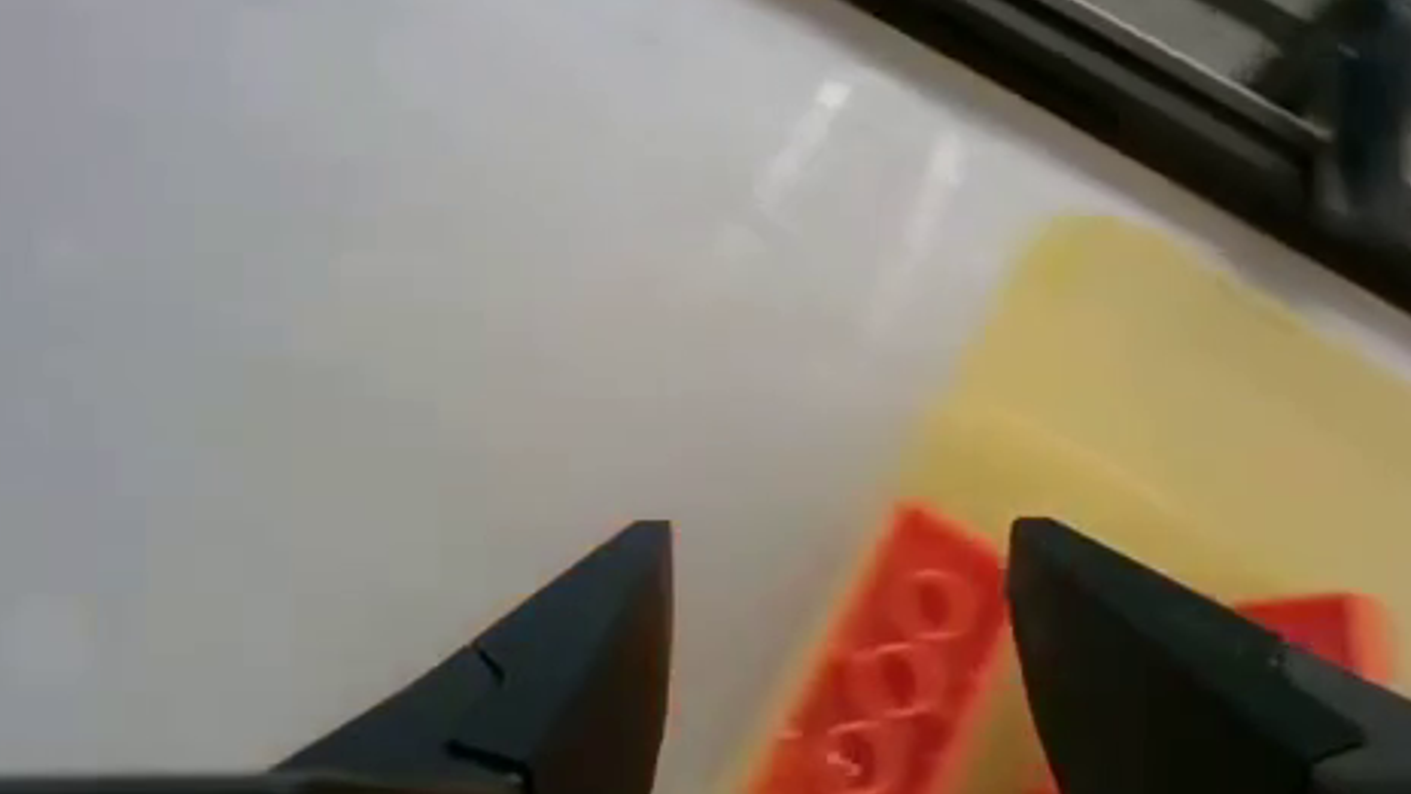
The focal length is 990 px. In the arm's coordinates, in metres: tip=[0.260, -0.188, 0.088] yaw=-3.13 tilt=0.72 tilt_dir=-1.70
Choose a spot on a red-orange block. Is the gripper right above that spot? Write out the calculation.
Red-orange block: pixel (932, 622)
Going straight down, the gripper lands at: (764, 659)
Error right in the image ≈ 0.029 m
Error up in the image ≈ 0.006 m
Image right, in the arm's axes = (cos(yaw), sin(yaw)) = (cos(-3.13), sin(-3.13)) = (-1.000, -0.012)
Image up, in the arm's axes = (-sin(yaw), cos(yaw)) = (0.012, -1.000)
Move = error right × image right + error up × image up = 0.029 × (-1.000, -0.012) + 0.006 × (0.012, -1.000) = (-0.029, -0.006) m
Goal = tip + move = (0.260, -0.188) + (-0.029, -0.006) = (0.231, -0.194) m
Distance to move = √((-0.029)² + (-0.006)²) = 0.030 m
Lined up (within 0.02 m)? 0.030 ≥ 0.02, so no
